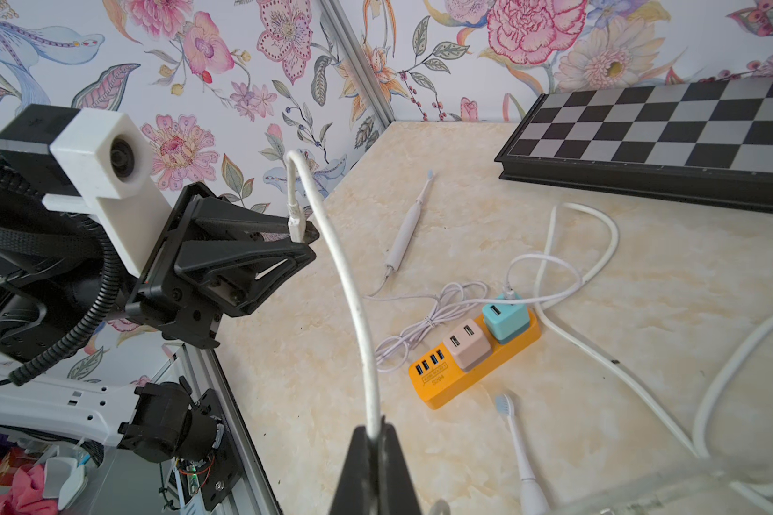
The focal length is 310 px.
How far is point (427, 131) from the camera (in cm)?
74.8
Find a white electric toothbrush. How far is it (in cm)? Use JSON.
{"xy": [533, 503], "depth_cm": 27.2}
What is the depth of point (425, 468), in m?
0.350
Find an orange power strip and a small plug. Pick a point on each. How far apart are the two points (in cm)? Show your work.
Orange power strip: pixel (440, 384), depth ~ 36.1 cm
Small plug: pixel (505, 318), depth ~ 32.0 cm
Difference across the image ~ 9.6 cm
Depth difference = 36.1 - 32.0 = 4.1 cm
Straight-line distance = sqrt(difference across the image**2 + depth difference**2) = sqrt(9.6**2 + 4.1**2) = 10.4 cm
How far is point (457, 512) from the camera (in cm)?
31.4
